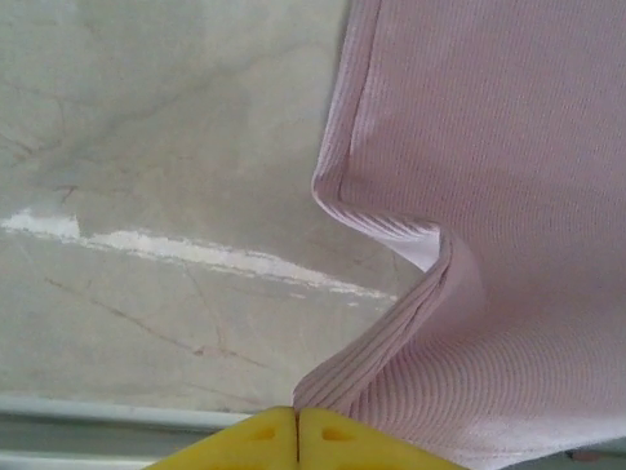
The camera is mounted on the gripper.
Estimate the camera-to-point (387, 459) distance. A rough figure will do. 7 centimetres
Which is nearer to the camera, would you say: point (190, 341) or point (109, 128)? Point (109, 128)
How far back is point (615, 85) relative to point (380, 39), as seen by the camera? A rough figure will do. 3 centimetres
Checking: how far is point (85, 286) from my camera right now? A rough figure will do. 15 centimetres
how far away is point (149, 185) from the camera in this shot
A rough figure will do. 14 centimetres
